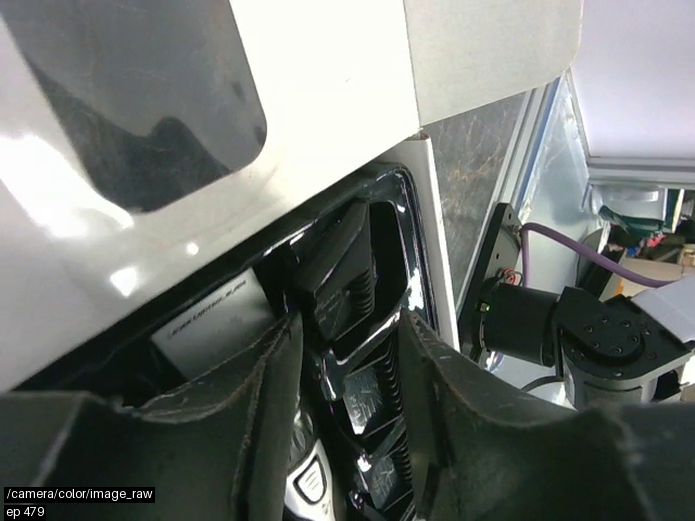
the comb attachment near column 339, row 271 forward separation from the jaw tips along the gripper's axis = 1.2 cm
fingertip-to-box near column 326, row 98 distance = 7.1 cm
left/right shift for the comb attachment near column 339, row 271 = 0.3 cm left
